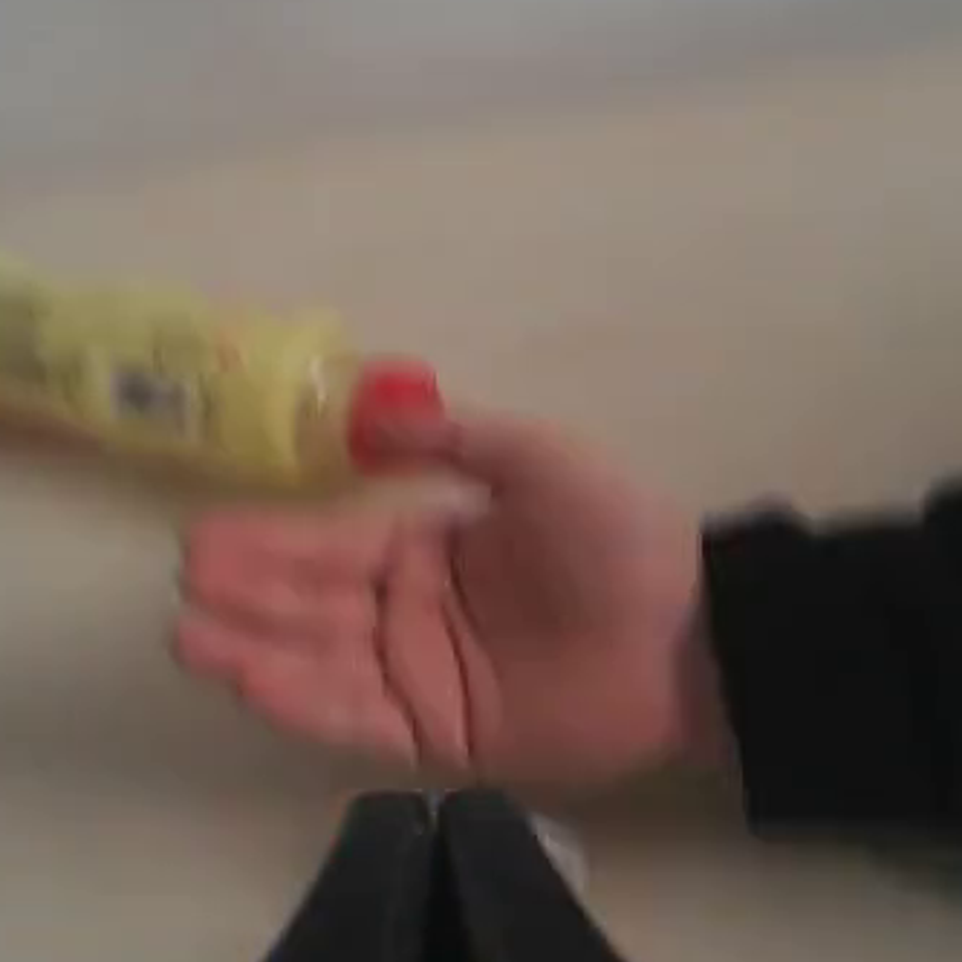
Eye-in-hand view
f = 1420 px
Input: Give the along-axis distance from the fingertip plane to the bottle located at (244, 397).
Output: 0.355 meters.
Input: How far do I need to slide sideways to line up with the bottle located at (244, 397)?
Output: 0.055 meters to the left.
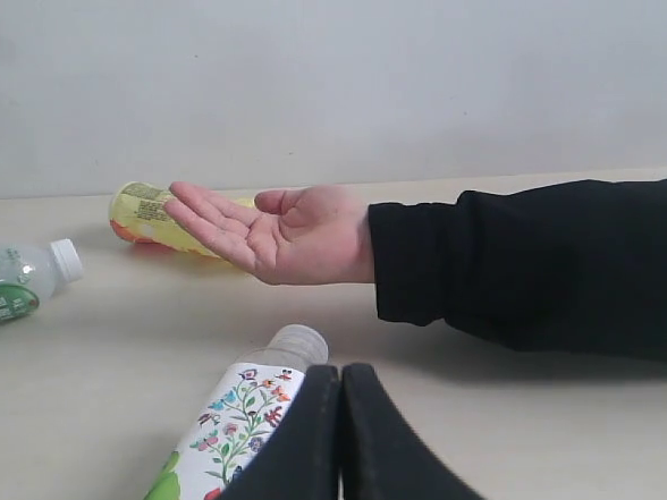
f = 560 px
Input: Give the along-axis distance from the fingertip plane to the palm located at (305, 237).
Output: 0.246 meters.
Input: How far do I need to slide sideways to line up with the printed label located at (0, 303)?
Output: 0.273 meters to the left.
